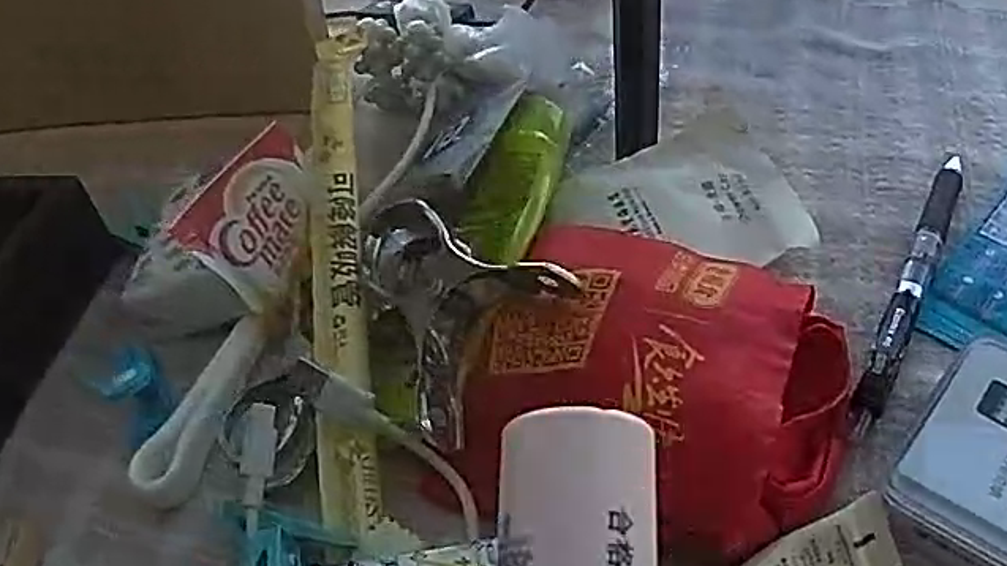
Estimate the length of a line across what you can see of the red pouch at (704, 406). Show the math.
True size ≈ 11.4 cm
Edge pixels: (477, 346), (847, 445)
Size in the image = √((847 − 477)² + (445 − 346)²) = 383 px
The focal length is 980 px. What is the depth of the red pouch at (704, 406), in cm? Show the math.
Depth = focal length × true size ÷ size in the image = 980 × 11.4 ÷ 383 = 29.2 cm
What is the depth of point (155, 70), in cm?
45.0
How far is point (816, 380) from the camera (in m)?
0.288
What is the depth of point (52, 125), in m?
0.488
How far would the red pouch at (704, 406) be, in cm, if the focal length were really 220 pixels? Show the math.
Depth = focal length × true size ÷ size in the image = 220 × 11.4 ÷ 383 = 6.5 cm
